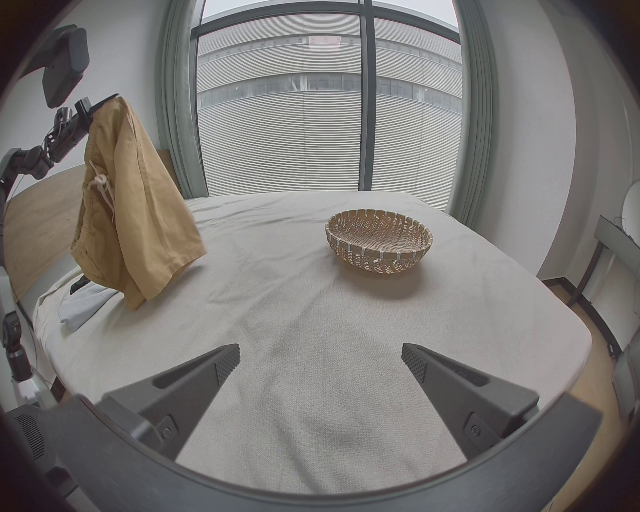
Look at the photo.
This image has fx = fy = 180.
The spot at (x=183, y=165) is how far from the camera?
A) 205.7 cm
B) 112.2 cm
B) 112.2 cm
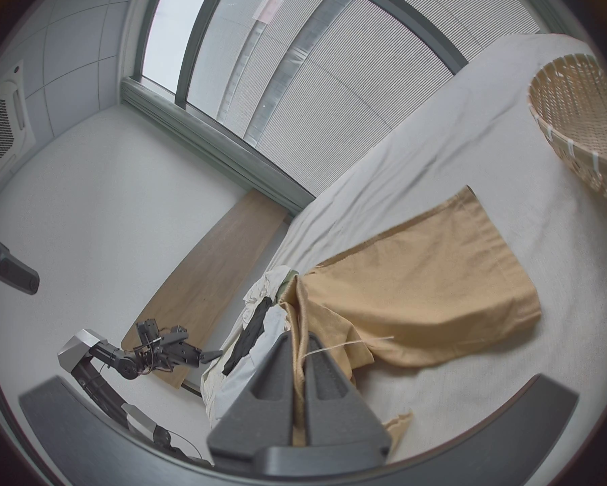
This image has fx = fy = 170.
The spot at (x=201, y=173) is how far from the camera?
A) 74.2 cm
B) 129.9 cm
B) 129.9 cm
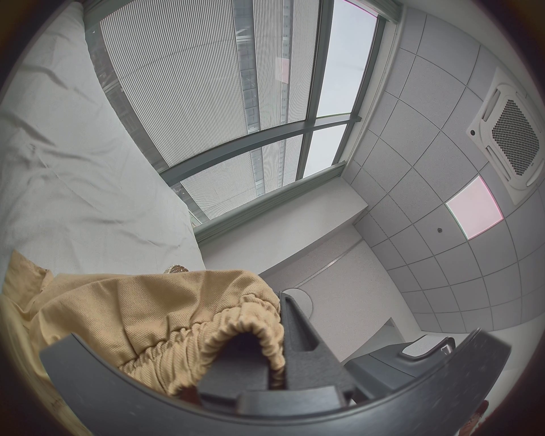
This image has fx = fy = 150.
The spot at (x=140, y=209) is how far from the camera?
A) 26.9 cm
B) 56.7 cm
B) 56.7 cm
